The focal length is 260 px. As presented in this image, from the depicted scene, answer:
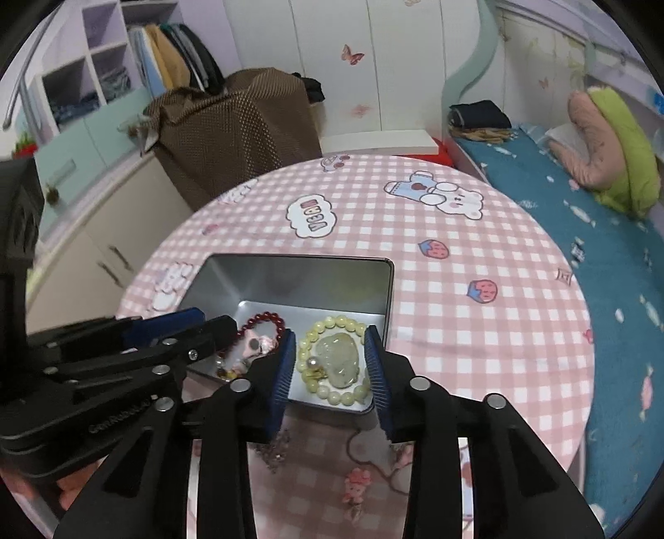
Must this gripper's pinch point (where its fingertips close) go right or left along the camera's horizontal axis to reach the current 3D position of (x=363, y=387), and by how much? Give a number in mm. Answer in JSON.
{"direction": "right", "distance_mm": 24}

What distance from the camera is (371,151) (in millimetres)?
1212

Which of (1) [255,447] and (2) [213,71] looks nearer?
(1) [255,447]

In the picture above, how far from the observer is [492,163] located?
87.8cm

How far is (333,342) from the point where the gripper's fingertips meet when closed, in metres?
0.065

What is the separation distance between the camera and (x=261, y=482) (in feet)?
0.437

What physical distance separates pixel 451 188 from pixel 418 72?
130.2cm

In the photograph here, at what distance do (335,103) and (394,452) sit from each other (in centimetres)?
158.8

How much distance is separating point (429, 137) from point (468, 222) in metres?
1.257

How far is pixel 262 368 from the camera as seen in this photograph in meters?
0.091

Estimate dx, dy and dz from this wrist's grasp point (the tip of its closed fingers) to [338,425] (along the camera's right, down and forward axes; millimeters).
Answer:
(7, 67, 27)

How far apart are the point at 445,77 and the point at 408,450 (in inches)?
65.18

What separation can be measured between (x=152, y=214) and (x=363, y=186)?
843 millimetres

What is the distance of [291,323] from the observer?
0.218m

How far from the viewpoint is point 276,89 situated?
0.759 meters

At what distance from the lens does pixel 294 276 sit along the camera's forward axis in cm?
19.1

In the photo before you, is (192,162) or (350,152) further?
(350,152)

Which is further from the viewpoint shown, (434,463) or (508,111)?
(508,111)

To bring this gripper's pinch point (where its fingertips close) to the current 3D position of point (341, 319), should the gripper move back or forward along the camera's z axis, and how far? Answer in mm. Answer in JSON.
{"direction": "forward", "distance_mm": 73}

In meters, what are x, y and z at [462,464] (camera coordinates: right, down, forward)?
(0.090, 0.125, 0.118)

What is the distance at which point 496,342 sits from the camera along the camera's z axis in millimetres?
169

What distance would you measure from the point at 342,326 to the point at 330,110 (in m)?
1.496

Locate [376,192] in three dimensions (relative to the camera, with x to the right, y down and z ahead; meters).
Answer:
(0.067, -0.113, 0.331)

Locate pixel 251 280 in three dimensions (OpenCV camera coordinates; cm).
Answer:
(-6.4, 0.4, 21.0)

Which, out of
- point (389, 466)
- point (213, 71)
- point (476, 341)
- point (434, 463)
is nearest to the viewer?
point (434, 463)

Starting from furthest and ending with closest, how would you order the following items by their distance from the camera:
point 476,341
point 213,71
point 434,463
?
point 213,71 > point 476,341 > point 434,463

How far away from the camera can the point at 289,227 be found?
312 millimetres
